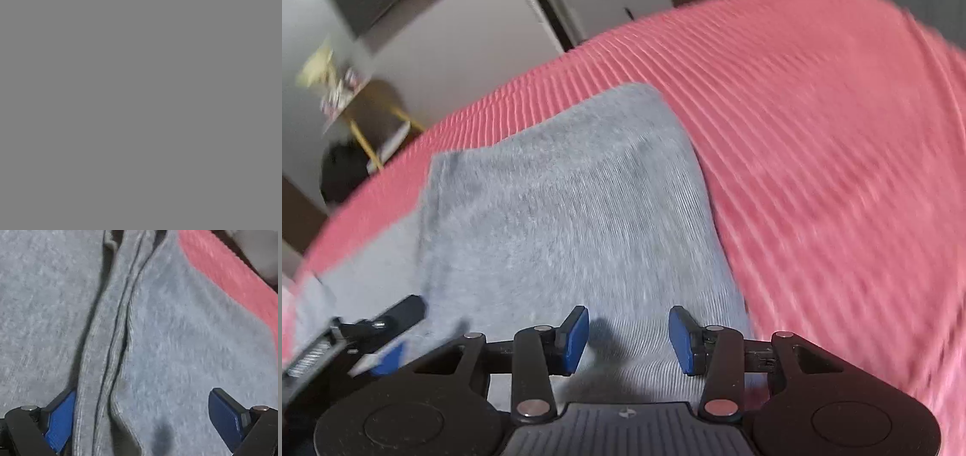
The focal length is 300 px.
Operator: Find the real distance, not the image one, between the spot at pixel (158, 238) and the spot at pixel (0, 308). A rough figure will do. Say it as you would aloud.
Robot: Sixteen centimetres
Operator: From where the camera is, is the spot at pixel (67, 296) the more distant one compared to the spot at pixel (158, 238)? Yes or no?
Robot: No
Operator: Tell me the distance from the viewpoint to the spot at pixel (10, 303). A rough figure will do. Say it as you would aloud.
Robot: Sixteen centimetres
Operator: Determine the additional camera distance of the spot at pixel (0, 308) over the spot at pixel (265, 454). A rough figure will do. Say it as you would aloud.
Robot: Eight centimetres
Operator: Report the depth value at the spot at pixel (275, 331). A rough figure will do. Say it as you would aloud.
Robot: Fifty-three centimetres
Operator: So how far away from us is the spot at pixel (273, 282) in this picture? A rough figure will do. Say it as you would aloud.
Robot: One hundred forty-three centimetres
